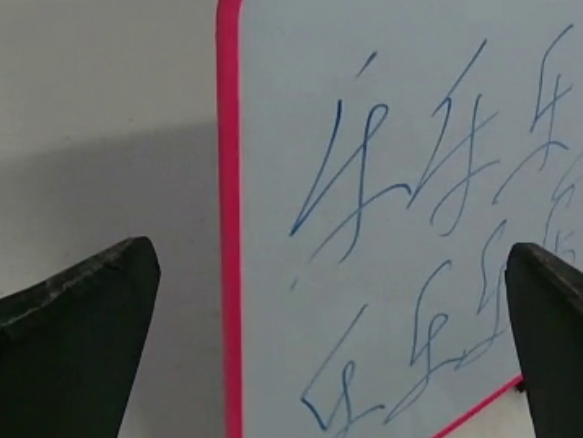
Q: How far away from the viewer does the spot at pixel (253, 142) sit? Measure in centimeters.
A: 22.6 centimeters, roughly.
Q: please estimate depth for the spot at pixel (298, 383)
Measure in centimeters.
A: I'd estimate 28.6 centimeters.
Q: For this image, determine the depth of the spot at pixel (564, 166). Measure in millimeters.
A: Approximately 378 millimeters.
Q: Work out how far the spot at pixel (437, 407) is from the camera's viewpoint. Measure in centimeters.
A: Roughly 37.4 centimeters from the viewpoint.
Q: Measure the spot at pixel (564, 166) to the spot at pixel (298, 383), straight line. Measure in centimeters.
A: roughly 21.5 centimeters
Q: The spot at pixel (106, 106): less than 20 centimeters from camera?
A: no
